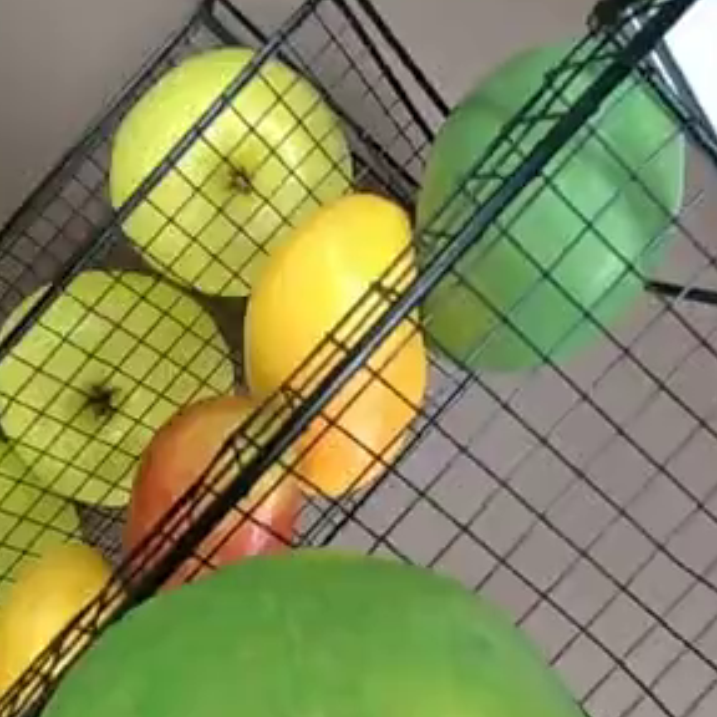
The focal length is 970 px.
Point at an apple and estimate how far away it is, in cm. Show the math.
Location: (113, 364)
Edges: (27, 465), (187, 294)
Apparent span = √((187 - 27)² + (465 - 294)²) = 234 px
Real span ≈ 10.5 cm
Distance = focal length · real span / apparent span = 970 · 10.5 / 234 = 43.5 cm
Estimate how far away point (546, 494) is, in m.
0.585
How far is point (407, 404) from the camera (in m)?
0.351
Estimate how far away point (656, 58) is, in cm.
54.5
